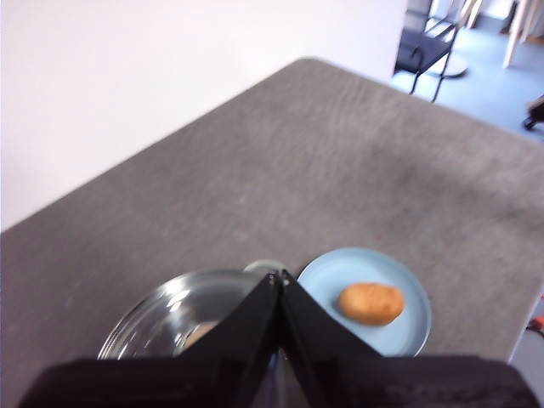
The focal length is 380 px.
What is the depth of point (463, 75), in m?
2.622
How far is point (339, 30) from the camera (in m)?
1.257
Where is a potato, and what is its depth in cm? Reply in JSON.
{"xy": [371, 303], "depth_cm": 53.9}
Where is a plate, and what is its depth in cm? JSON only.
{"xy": [409, 332], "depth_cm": 55.3}
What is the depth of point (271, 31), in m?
1.022
